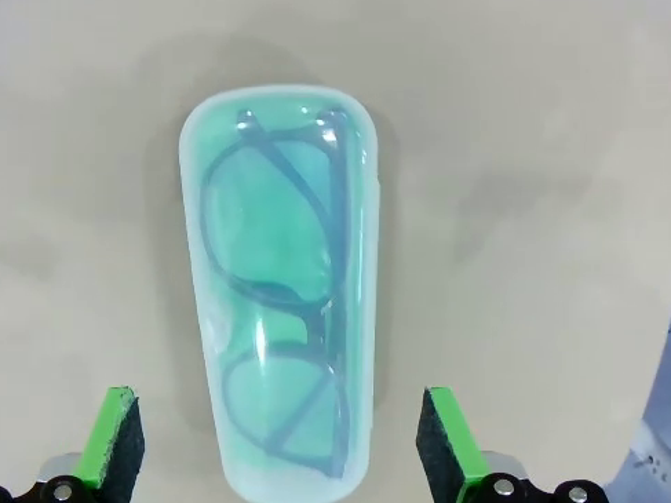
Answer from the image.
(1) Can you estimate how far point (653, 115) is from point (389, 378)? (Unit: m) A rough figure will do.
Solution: approx. 0.17 meters
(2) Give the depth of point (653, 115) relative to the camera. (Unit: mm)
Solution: approx. 184 millimeters
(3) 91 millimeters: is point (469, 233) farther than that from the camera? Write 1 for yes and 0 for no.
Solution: 1
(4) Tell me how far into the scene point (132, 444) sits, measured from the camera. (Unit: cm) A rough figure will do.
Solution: approx. 12 centimeters
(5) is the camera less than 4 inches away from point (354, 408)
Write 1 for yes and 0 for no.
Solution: 0
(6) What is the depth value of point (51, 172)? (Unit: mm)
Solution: approx. 160 millimeters
